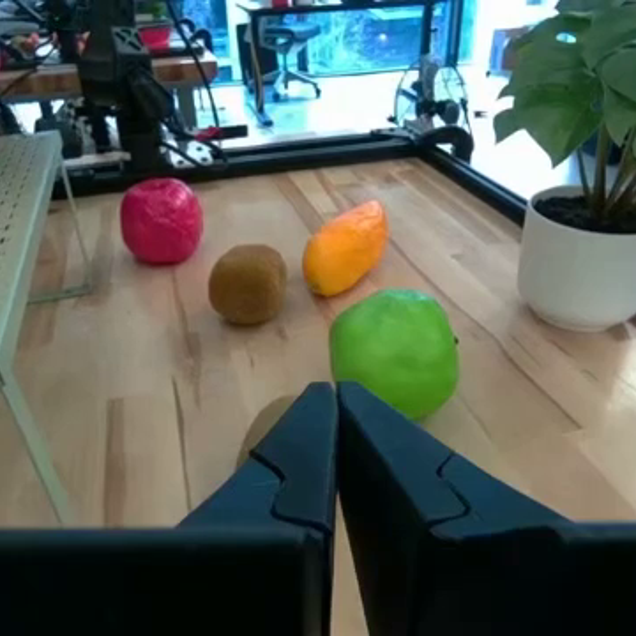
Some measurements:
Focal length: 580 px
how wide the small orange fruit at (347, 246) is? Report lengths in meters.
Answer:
0.053
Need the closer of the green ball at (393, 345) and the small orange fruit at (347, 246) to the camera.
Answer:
green ball
